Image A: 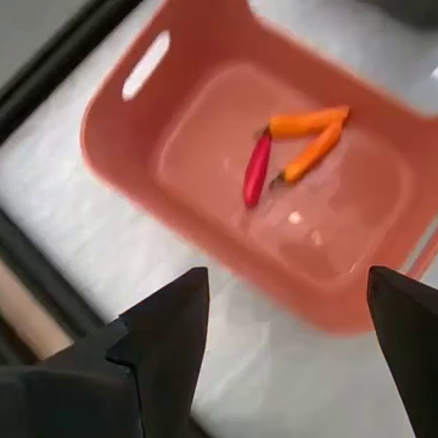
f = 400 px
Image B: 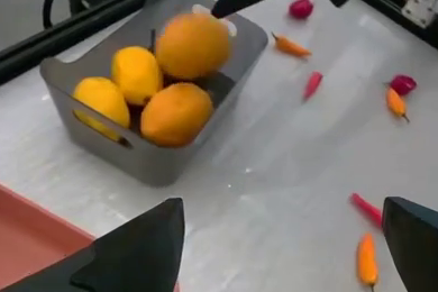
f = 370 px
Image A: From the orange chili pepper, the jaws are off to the left as seen in the photo.
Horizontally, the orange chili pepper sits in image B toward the right.
